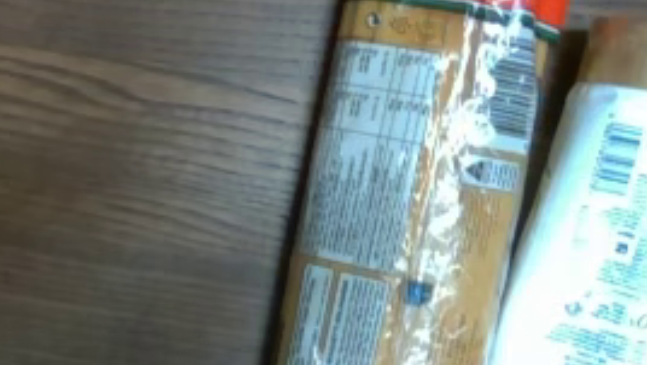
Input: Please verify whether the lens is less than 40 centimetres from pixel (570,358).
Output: Yes
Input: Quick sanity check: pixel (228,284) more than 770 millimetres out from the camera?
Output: No
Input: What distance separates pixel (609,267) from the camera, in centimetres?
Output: 30.5 centimetres
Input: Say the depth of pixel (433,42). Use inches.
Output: 11.3 inches
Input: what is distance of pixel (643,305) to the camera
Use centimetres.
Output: 30.6 centimetres
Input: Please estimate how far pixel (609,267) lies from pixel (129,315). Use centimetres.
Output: 18.7 centimetres
